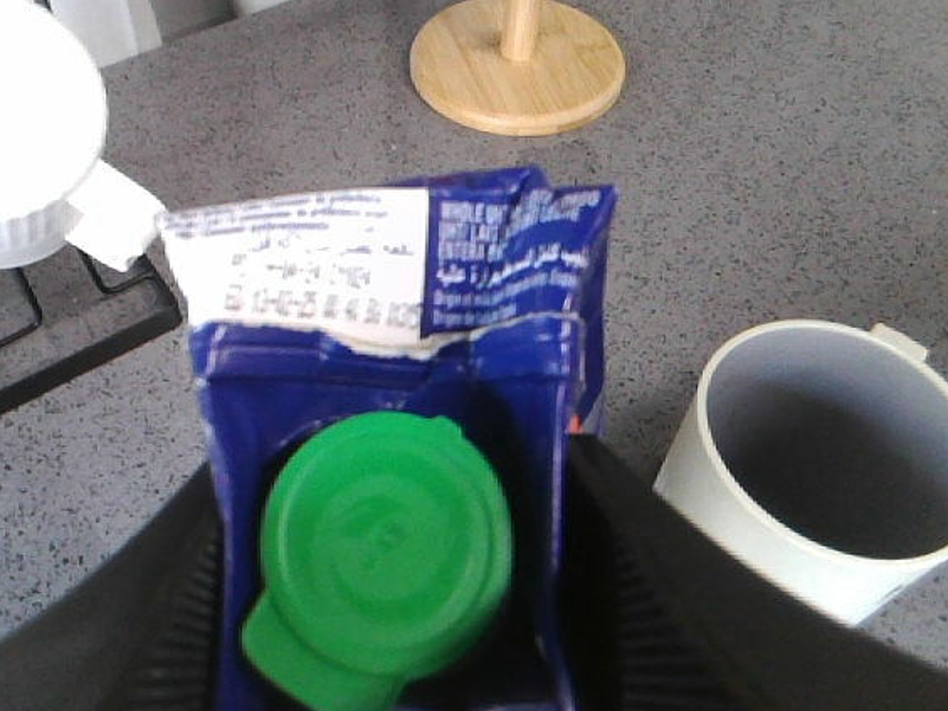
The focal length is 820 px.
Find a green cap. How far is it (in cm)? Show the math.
Location: (385, 526)
Edge pixels: (261, 671), (480, 452)
Size in the image = √((480 - 261)² + (671 - 452)²) = 310 px
Physical size ≈ 3.3 cm
Depth = focal length × physical size / size in the image = 820 × 3.3 / 310 = 8.7 cm
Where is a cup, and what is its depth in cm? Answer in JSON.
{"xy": [0, 179], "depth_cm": 26.0}
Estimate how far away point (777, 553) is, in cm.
23.3
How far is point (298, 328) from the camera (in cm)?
9.7
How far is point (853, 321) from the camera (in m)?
0.390
